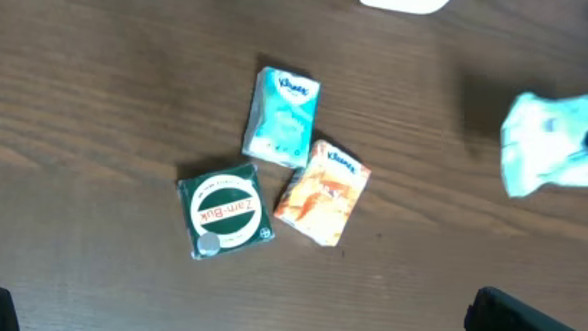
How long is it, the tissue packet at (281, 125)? 0.076 meters
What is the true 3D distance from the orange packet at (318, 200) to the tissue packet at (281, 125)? 0.067 meters
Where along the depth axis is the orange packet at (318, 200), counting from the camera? 0.373 meters
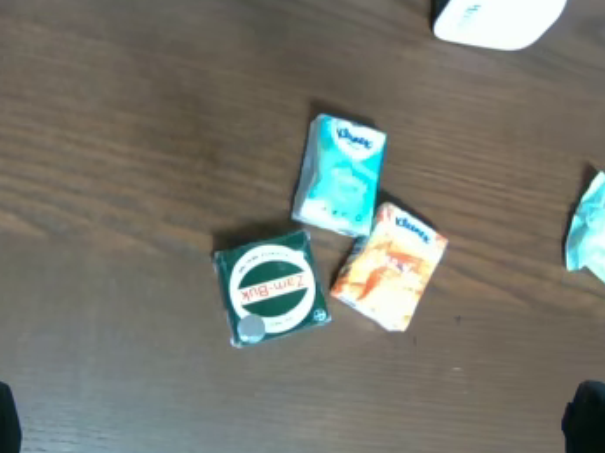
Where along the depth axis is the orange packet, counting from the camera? 0.374 meters
